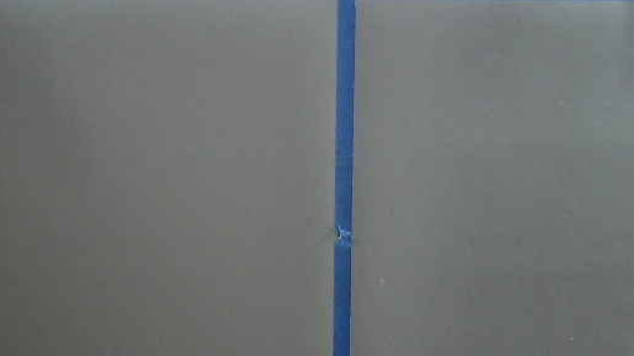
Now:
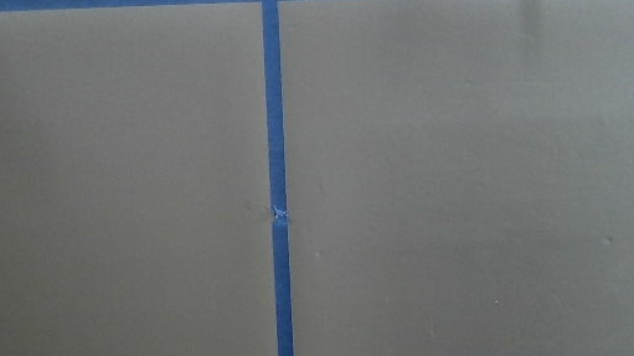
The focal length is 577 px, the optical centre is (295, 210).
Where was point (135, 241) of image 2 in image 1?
[185, 256]
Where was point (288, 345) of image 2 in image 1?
out of view
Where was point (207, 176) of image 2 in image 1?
[267, 190]
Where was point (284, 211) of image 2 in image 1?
[349, 231]
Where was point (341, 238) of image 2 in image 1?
[409, 264]
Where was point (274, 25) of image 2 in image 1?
[350, 25]
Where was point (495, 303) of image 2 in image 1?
[571, 340]
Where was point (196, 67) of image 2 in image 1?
[261, 69]
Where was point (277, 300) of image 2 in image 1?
[335, 327]
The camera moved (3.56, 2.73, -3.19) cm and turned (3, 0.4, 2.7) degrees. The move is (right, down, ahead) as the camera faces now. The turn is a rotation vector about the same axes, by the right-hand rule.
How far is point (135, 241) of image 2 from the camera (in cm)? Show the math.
In image 1: (185, 256)
Lens distortion: small
Without the rotation = (185, 256) rotated by (-3, -0.4, -2.7) degrees = (183, 292)
Shift in y = 292 − 241 = 51 px
Pixels from centre = 292 − 210 = 82 px
Depth = (focal length × move down − pixels from centre × move ahead) ÷ shift = (577 × 2.73 − 82 × (-3.19)) ÷ 51 = (1575.21 − (-261.58)) ÷ 51 = 1836.79 ÷ 51 = 36.0 cm
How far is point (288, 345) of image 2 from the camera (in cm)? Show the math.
In image 1: out of view, so can't triangulate
Estimated depth ≈ 36.3 cm
